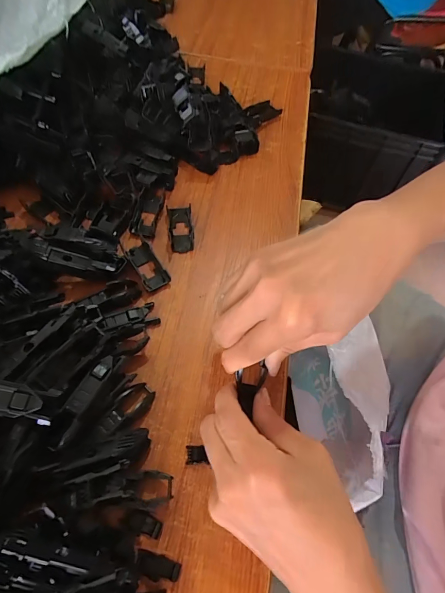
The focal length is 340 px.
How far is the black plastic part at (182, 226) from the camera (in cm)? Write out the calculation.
Edge pixels: (178, 207), (184, 253)
Real span ≈ 4.5 cm
Span in pixels = √((184 − 178)² + (253 − 207)²) = 46 px
Distance = focal length × real span ÷ span in pixels = 340 × 4.5 ÷ 46 = 33.3 cm
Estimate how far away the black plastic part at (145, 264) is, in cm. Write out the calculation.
Edge pixels: (134, 246), (161, 289)
Real span ≈ 4.5 cm
Span in pixels = √((161 − 134)² + (289 − 246)²) = 51 px
Distance = focal length × real span ÷ span in pixels = 340 × 4.5 ÷ 51 = 30.0 cm
